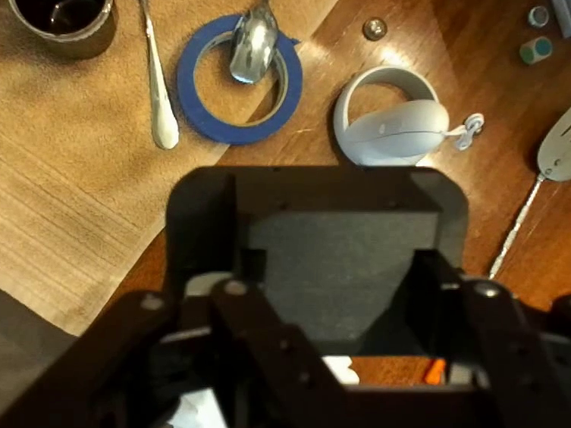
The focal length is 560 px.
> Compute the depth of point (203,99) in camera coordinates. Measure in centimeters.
Roughly 48 centimeters from the viewpoint.
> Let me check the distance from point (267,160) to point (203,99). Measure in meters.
About 0.08 meters.
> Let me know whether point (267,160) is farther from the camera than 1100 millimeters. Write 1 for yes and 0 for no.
0
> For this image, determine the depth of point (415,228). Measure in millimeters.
Its depth is about 149 millimeters.
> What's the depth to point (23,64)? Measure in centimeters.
Around 45 centimeters.
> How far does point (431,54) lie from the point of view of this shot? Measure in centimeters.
Somewhere near 53 centimeters.
